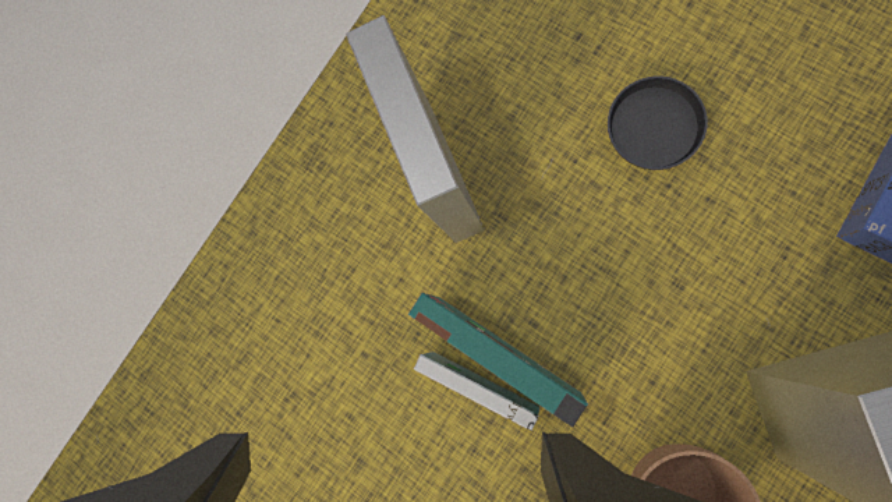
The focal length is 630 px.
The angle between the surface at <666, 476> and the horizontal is 0 degrees.
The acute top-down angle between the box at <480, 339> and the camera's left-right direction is 34 degrees.
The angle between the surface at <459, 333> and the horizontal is 0 degrees.
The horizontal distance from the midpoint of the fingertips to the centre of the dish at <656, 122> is 18.2 cm.
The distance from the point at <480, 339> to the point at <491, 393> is 3.4 cm.
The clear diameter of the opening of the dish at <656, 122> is 5.3 cm.
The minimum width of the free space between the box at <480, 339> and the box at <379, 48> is 3.5 cm.
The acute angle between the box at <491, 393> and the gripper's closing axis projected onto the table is 26 degrees.
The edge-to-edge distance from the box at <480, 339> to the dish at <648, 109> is 12.8 cm.
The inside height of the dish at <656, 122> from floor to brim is 0.9 cm.
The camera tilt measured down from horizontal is 79 degrees.
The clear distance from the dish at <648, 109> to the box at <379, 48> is 8.9 cm.
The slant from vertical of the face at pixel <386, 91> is 90 degrees.
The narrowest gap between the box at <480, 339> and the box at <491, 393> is 0.6 cm.
